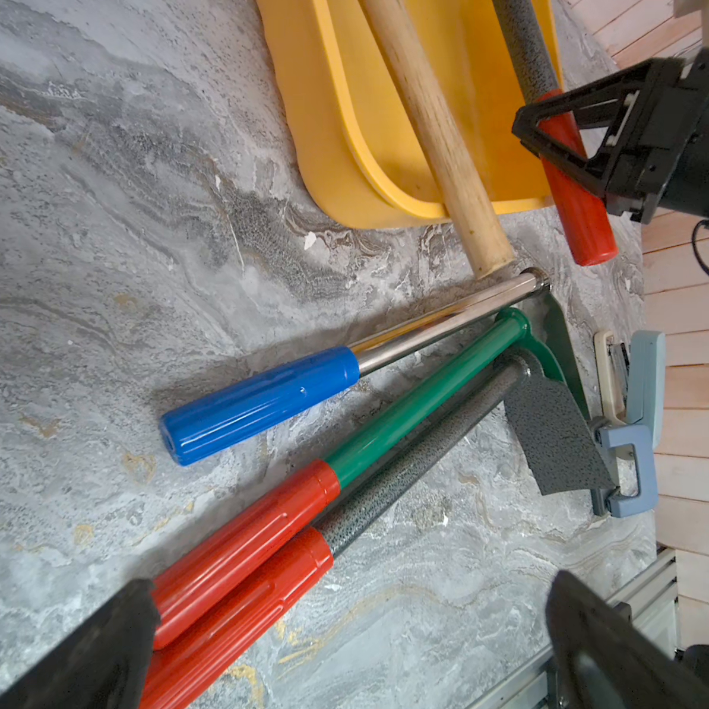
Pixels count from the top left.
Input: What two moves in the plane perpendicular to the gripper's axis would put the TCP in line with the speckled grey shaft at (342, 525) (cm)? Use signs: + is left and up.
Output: (0.4, -9.3)
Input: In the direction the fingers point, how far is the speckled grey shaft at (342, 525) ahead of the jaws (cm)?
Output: 10.4
